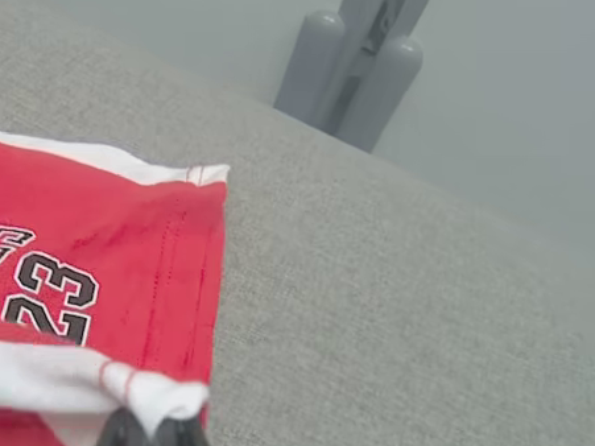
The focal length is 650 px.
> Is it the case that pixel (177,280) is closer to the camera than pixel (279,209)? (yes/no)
Yes
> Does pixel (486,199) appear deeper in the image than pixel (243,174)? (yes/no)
Yes
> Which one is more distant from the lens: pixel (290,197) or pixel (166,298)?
pixel (290,197)
